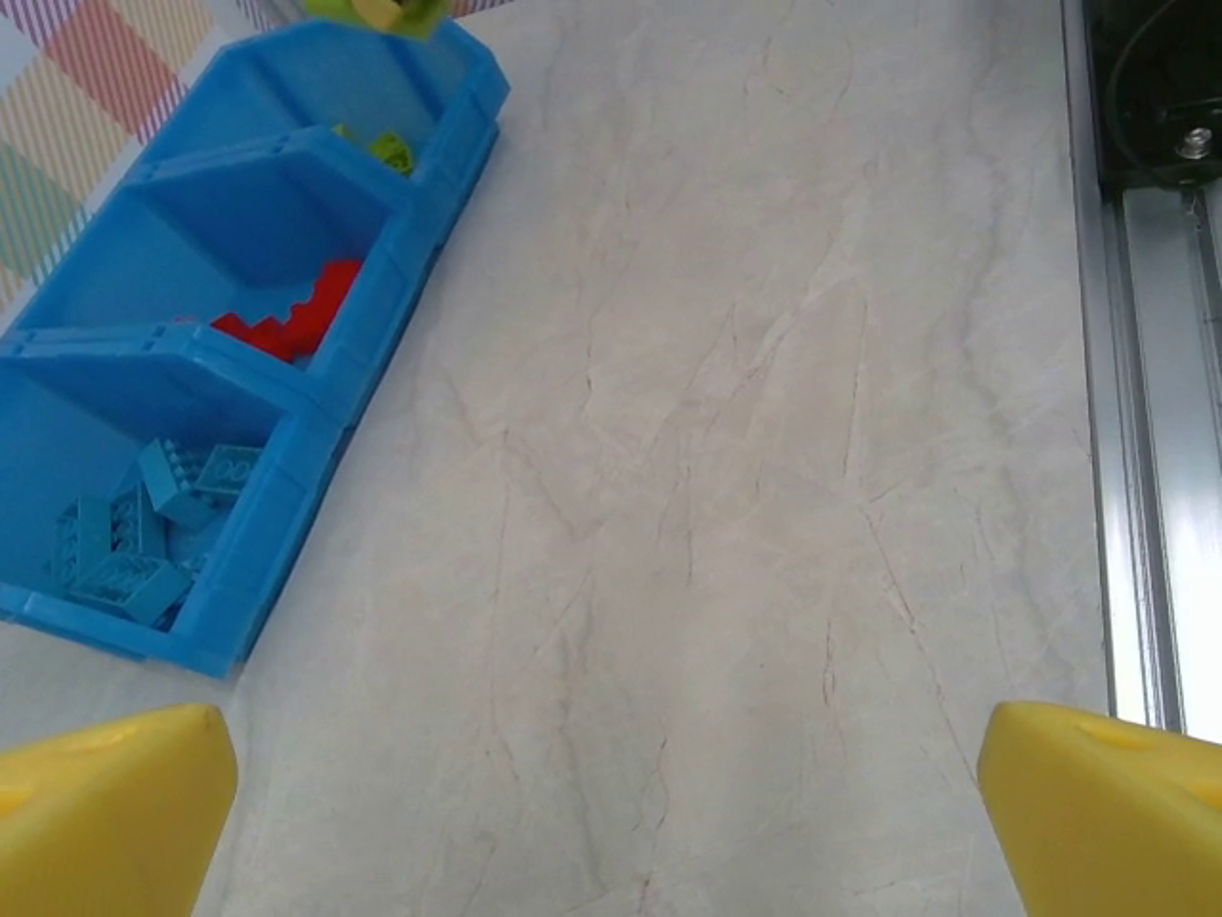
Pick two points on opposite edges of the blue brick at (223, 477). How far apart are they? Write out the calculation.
Actual span ≈ 3.6 cm
Endpoints: (214, 497), (238, 447)
Span in pixels = √((238 − 214)² + (497 − 447)²) = 55 px
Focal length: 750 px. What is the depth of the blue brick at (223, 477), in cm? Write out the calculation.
Depth = focal length × actual span ÷ span in pixels = 750 × 3.6 ÷ 55 = 49.1 cm
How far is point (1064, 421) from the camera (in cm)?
30.5
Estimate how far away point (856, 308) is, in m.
0.373
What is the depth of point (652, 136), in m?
0.510
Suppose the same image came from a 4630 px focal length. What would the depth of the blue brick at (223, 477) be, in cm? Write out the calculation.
Depth = focal length × actual span ÷ span in pixels = 4630 × 3.6 ÷ 55 = 303.1 cm
